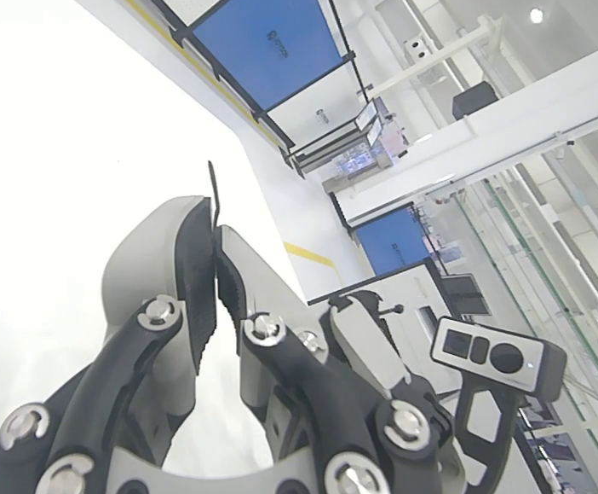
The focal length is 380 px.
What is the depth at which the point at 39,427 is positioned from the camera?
65mm

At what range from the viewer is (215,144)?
60.1 centimetres

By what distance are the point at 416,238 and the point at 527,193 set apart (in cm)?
144.5

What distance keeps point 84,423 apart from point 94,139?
310 millimetres

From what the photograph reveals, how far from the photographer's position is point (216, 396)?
0.352 m

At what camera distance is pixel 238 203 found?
0.600 metres

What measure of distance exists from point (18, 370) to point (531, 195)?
479.4 cm

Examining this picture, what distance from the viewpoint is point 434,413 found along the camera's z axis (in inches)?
8.57

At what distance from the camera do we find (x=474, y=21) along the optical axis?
4.166m

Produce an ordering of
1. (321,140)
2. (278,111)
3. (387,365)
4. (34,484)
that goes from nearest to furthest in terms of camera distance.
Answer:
(34,484), (387,365), (278,111), (321,140)

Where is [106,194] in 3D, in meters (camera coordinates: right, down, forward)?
(-0.168, -0.046, 0.296)

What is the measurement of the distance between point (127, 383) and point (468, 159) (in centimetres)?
332.8

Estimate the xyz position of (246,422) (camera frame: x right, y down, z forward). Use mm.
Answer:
(-57, 165, 381)

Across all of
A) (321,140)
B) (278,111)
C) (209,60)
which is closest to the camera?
(209,60)

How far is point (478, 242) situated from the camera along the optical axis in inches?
174.62

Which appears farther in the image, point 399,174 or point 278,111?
point 399,174

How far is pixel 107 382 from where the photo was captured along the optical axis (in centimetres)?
7.1

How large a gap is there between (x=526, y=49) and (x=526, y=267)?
2.111 meters

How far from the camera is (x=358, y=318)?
206mm

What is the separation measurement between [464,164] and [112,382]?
3.332 metres

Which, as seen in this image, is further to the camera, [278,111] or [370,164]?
[370,164]

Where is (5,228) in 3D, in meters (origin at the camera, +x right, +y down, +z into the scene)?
(-0.178, -0.011, 0.194)

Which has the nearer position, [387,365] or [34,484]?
[34,484]
